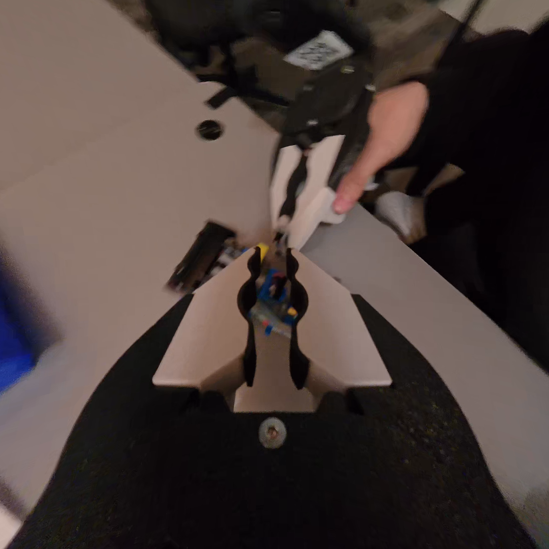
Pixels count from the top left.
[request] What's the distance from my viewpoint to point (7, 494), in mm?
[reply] 176 millimetres.
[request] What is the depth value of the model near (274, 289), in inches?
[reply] It's roughly 6.6 inches from the lens.
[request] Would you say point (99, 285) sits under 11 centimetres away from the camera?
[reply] No
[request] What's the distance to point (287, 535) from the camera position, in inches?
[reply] Somewhere near 1.5 inches.
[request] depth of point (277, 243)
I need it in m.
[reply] Depth: 0.202 metres.
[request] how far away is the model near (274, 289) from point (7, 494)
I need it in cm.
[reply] I'd say 25.7 centimetres.
